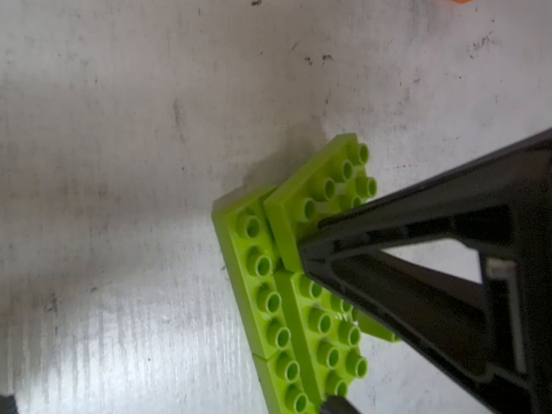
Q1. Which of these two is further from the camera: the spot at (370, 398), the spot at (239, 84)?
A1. The spot at (370, 398)

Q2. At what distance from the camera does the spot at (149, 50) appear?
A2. 13.3cm

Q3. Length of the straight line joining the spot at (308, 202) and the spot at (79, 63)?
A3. 10.1cm

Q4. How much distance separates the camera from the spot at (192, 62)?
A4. 14.7cm

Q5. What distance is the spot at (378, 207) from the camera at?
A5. 14.7cm

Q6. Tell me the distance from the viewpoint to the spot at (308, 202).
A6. 16.7cm

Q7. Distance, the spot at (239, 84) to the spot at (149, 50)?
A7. 4.4cm

